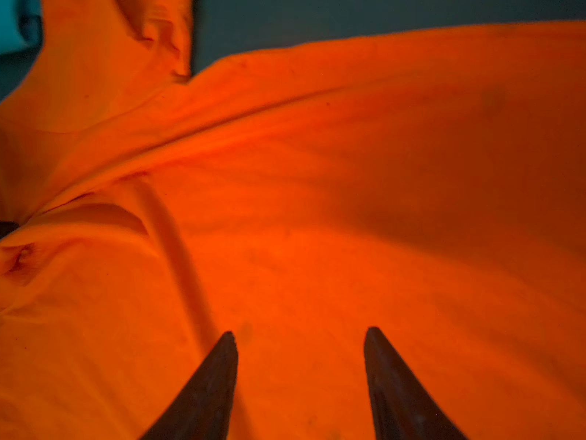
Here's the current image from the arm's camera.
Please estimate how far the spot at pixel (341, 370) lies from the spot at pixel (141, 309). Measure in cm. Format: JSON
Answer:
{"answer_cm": 16.1}
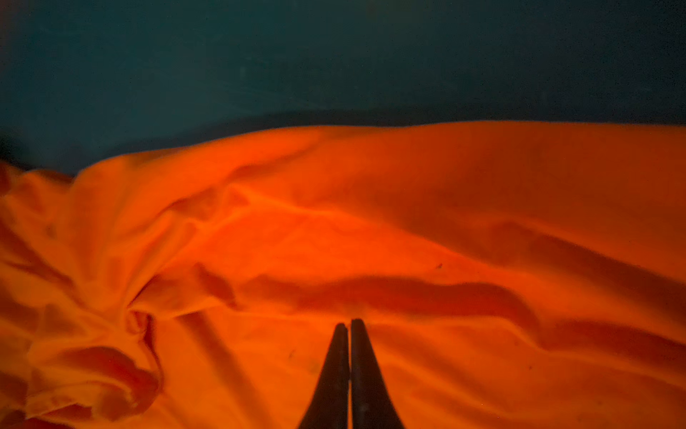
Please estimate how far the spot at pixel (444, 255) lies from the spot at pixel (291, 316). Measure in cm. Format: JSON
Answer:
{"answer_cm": 9.6}
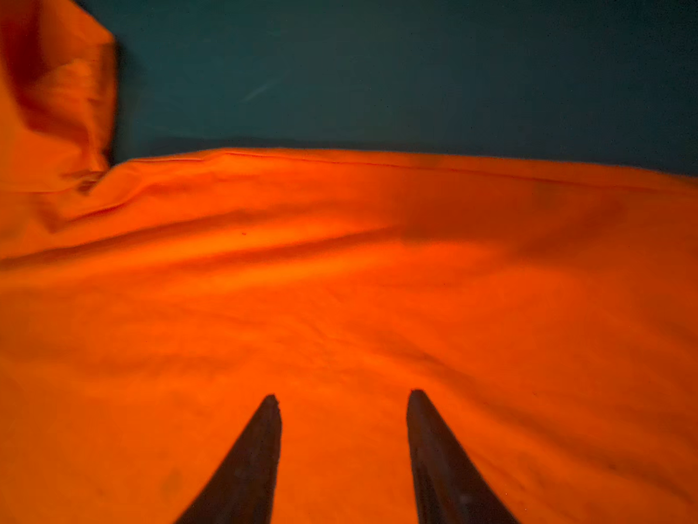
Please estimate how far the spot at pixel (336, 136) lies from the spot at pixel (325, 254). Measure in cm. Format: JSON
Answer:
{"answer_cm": 6.3}
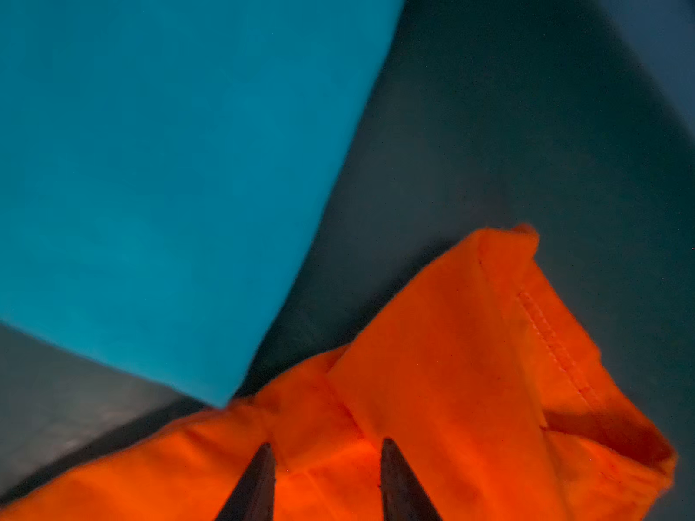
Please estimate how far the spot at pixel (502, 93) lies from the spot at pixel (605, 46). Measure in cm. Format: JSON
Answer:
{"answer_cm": 5.6}
